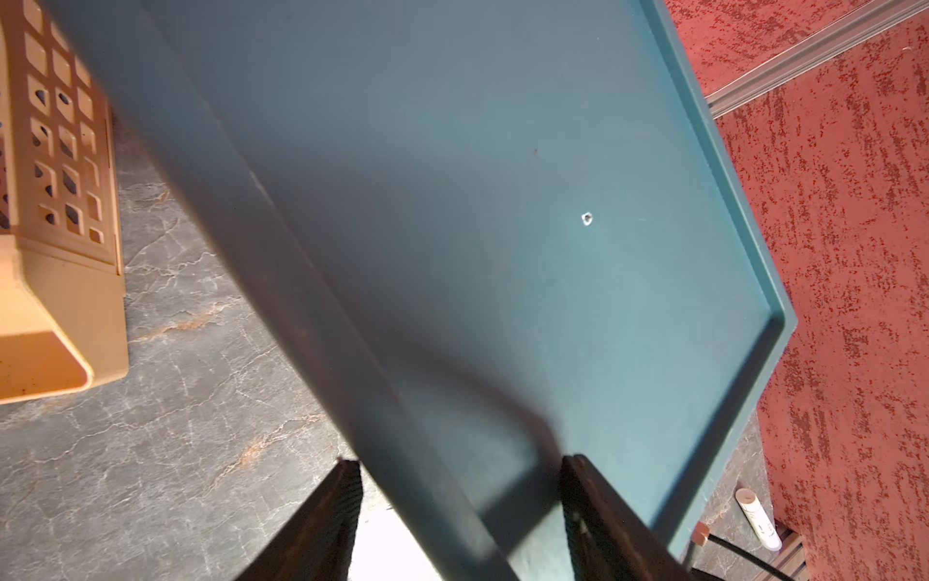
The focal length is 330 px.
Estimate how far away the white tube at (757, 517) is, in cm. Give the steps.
Real size ~ 10.4 cm
Edge pixels: (741, 488), (776, 550)
Size in the image = sqrt((776 - 741)**2 + (550 - 488)**2) = 71 px
Depth = focal length * real size / size in the image = 330 * 10.4 / 71 = 48.3 cm
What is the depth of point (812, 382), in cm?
53.8
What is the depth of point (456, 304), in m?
0.083
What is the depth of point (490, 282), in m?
0.089
